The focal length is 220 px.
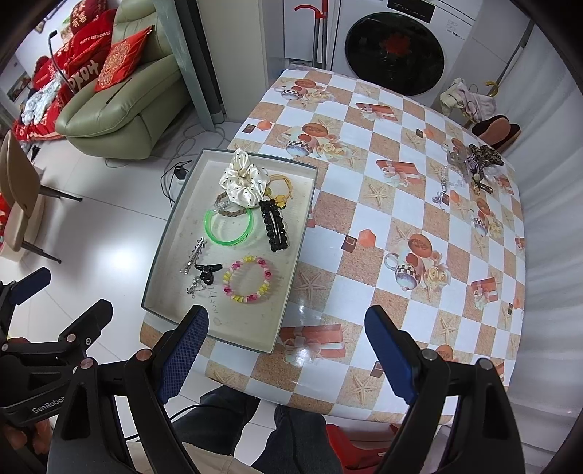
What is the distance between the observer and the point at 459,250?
0.338m

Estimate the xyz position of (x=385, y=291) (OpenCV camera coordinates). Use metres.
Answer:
(0.155, 0.065, 0.322)

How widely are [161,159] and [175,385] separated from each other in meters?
1.288

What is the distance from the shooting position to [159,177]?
1010mm

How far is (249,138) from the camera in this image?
1.312 ft

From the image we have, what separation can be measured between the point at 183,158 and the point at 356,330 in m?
1.157

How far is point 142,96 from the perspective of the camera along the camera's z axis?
582 mm

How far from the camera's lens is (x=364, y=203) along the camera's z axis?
362 millimetres

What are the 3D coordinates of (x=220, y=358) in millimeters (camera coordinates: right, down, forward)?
(-95, 160, 292)

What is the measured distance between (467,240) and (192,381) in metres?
1.044

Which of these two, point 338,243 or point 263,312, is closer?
point 263,312

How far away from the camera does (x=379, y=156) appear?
1.278 ft

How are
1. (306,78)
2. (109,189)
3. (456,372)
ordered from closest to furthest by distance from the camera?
(456,372) < (306,78) < (109,189)

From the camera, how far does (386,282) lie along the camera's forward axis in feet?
1.070

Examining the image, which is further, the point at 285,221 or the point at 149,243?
the point at 149,243

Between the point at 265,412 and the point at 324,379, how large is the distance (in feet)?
2.241

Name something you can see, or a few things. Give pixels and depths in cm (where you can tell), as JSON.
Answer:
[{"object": "pink-and-yellow bead bracelet", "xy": [247, 279]}, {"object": "yellow hair tie", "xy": [282, 186]}, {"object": "shallow grey tray", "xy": [160, 269], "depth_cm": 31.4}, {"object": "green bangle", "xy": [228, 227]}, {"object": "cream dotted scrunchie", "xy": [242, 179], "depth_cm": 32.8}, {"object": "black beaded clip", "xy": [275, 227], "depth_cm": 32.9}]

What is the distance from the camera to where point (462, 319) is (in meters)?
0.303
